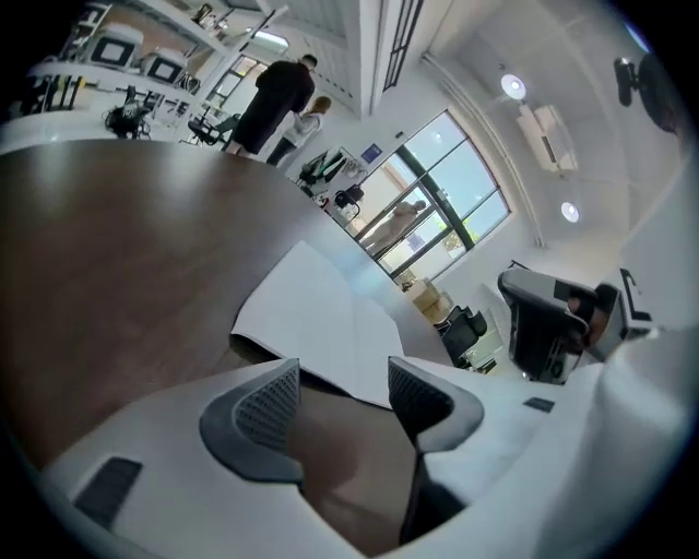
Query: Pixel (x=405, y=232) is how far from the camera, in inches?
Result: 173.5
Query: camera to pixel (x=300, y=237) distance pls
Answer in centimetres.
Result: 39.3
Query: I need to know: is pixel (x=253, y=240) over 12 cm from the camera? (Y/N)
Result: Y
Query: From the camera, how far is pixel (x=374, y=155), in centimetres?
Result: 331.7
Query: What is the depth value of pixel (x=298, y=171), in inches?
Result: 136.9
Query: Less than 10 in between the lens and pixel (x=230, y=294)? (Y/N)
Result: Y
